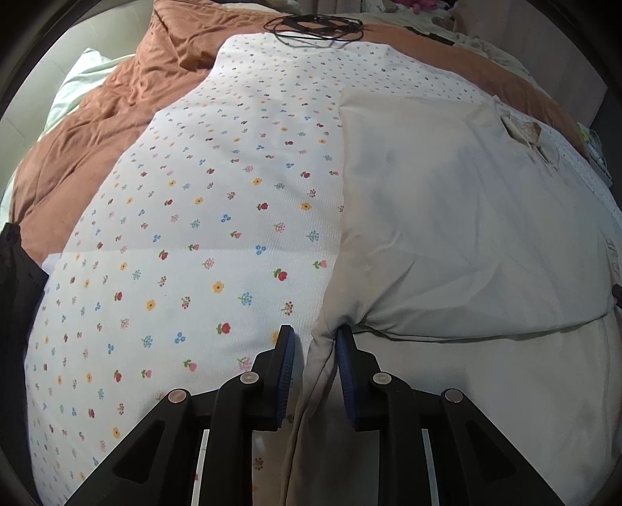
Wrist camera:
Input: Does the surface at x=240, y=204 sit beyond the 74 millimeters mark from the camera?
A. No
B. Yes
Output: B. Yes
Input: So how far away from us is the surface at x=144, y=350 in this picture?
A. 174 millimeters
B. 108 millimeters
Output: B. 108 millimeters
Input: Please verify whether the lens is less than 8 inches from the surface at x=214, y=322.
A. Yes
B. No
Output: A. Yes
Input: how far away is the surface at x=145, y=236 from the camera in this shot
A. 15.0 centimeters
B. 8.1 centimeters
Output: A. 15.0 centimeters
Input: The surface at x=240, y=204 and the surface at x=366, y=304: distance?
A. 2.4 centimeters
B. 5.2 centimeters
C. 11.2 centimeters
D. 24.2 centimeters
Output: C. 11.2 centimeters
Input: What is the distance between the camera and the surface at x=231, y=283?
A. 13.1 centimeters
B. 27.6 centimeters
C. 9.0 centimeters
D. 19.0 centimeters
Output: A. 13.1 centimeters
